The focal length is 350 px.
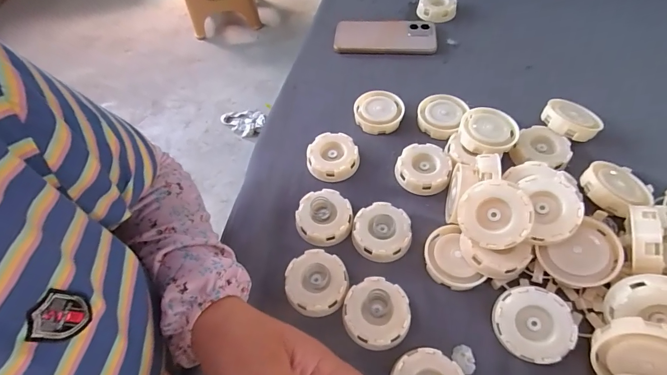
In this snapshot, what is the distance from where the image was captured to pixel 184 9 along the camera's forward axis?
1853 mm

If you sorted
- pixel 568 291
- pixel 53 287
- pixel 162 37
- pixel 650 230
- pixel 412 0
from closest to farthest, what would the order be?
pixel 53 287 → pixel 650 230 → pixel 568 291 → pixel 412 0 → pixel 162 37

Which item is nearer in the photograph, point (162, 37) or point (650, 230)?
point (650, 230)

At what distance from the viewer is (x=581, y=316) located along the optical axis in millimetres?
335

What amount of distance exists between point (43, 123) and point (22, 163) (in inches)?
1.12

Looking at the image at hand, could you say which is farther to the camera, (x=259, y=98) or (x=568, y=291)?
(x=259, y=98)

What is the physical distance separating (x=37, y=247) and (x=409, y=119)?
0.417 meters

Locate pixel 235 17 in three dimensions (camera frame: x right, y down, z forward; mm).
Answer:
(-476, -826, 1708)

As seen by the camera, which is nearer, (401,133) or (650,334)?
(650,334)

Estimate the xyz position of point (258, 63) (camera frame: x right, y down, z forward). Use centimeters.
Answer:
(-35.4, -58.4, 166.2)

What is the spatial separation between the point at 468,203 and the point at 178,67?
1708mm

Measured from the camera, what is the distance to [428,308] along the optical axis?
36.3 centimetres

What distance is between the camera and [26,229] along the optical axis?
0.667 feet

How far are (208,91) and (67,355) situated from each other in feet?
5.046

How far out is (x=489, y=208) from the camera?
0.338 m

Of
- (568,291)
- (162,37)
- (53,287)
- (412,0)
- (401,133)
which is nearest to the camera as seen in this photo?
(53,287)

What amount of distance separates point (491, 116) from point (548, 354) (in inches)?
10.42

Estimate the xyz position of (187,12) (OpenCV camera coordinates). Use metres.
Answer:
(-0.763, -0.911, 1.835)

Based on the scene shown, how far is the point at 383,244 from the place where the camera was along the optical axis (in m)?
0.383

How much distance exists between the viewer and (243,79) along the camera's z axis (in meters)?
1.562

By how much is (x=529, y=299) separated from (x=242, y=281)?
0.263m

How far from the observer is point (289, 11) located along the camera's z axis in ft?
5.947

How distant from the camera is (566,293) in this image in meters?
0.352
